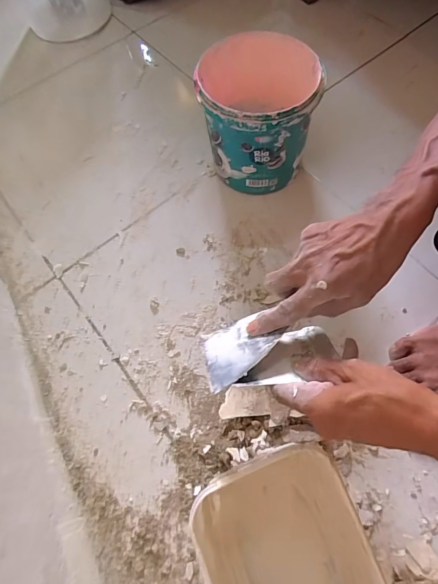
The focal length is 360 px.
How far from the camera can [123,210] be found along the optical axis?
22.37 inches

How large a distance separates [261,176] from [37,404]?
0.416 metres

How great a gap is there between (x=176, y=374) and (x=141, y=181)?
0.318 meters

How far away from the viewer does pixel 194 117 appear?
2.106 ft

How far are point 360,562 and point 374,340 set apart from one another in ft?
0.766

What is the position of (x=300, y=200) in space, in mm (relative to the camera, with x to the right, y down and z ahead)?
(131, -149, 559)

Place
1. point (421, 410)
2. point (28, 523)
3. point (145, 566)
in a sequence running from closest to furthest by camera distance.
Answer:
point (421, 410), point (28, 523), point (145, 566)

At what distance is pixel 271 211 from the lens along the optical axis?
1.787 ft

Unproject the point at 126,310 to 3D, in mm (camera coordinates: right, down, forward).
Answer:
(-126, 23, 510)

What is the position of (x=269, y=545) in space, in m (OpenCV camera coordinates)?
(0.053, 0.255, 0.385)

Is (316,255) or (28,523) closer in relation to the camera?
(316,255)

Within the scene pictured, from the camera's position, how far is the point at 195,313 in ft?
1.634

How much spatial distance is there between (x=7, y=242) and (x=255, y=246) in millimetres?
384

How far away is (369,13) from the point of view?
80.3 cm

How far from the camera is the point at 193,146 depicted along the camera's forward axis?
607 mm

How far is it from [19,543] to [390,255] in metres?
0.381

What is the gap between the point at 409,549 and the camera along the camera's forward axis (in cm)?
37.8

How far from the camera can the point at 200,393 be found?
1.507 feet

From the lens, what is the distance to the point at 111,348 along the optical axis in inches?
19.41

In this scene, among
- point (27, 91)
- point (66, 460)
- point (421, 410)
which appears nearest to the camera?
point (421, 410)

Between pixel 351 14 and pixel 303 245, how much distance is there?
0.804 m

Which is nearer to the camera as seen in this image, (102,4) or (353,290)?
(353,290)

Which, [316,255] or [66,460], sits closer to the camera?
[316,255]
